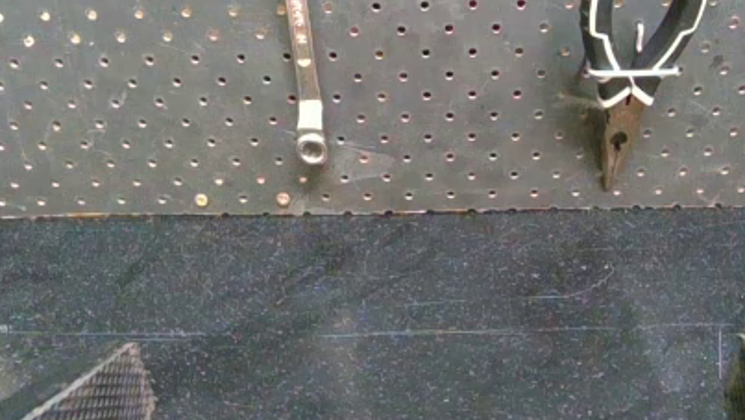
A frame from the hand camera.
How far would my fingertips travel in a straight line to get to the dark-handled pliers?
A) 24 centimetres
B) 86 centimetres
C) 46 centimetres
A)
